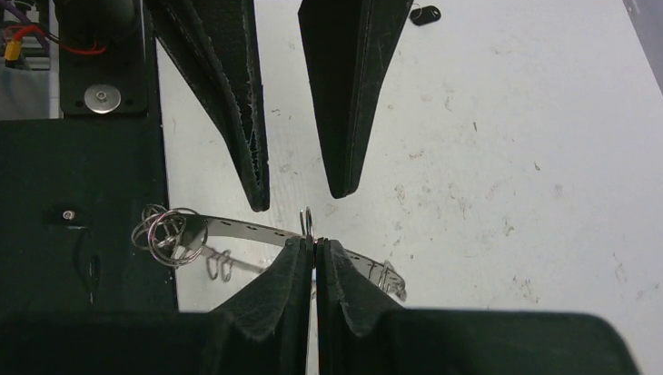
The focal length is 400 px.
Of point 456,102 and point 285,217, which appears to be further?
point 456,102

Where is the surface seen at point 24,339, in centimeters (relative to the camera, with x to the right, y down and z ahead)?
(-2.5, 1.2, 3.0)

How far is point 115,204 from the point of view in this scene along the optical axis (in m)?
0.323

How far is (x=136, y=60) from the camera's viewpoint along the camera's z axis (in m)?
0.364

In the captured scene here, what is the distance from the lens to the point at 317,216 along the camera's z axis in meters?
0.378

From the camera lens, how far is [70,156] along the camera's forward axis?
323 millimetres

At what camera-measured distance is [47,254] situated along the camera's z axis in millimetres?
297

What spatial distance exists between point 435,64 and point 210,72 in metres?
0.426

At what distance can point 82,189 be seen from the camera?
0.318 m

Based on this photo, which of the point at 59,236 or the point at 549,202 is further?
the point at 549,202

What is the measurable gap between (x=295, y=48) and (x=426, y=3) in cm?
20.0

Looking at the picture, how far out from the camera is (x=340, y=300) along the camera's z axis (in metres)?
0.084

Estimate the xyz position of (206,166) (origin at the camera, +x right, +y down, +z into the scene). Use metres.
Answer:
(-0.115, -0.019, 0.360)

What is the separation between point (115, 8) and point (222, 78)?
300 mm

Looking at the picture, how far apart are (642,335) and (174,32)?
1.876 feet

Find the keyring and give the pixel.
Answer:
[239,226]

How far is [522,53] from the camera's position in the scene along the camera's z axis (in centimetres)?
53.8

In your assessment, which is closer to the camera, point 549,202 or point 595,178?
point 549,202
